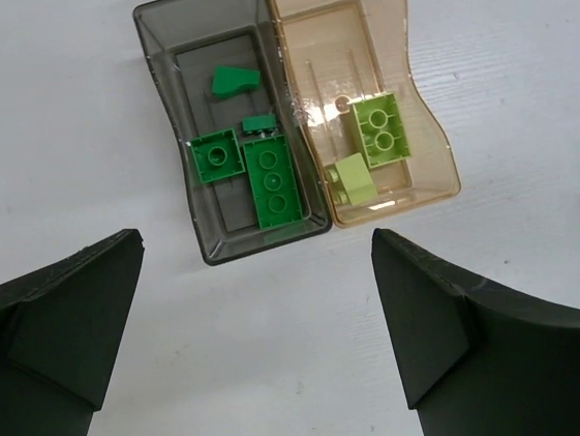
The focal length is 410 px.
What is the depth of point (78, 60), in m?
0.30
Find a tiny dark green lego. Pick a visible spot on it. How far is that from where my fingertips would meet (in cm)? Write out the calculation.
Where the fingertips would meet: pixel (253, 237), depth ≈ 14.9 cm
Tiny dark green lego: pixel (231, 81), depth ≈ 28.5 cm
Forward = object depth − fingertip depth = 28.5 − 14.9 = 13.6 cm
Right of the fingertips ≈ -2.1 cm
Down from the fingertips ≈ -9.5 cm
Straight-line distance = √(forward² + right² + down²) = √(13.6² + (-2.1)² + (-9.5)²) = 16.7 cm
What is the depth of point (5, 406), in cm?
7.5
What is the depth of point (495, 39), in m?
0.31
